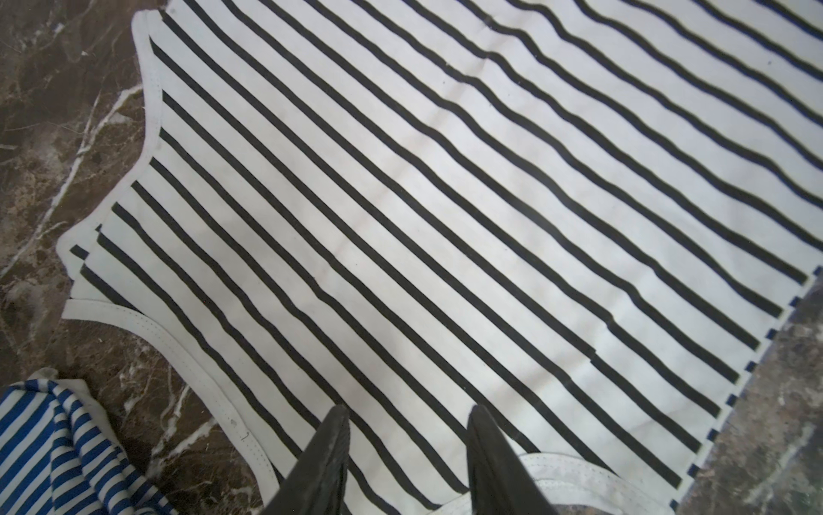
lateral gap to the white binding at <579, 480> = 8.7 cm to the right
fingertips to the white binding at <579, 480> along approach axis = 2.0 cm
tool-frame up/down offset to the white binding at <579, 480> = 7.3 cm down
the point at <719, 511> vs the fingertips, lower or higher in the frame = lower
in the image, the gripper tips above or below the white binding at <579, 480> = above
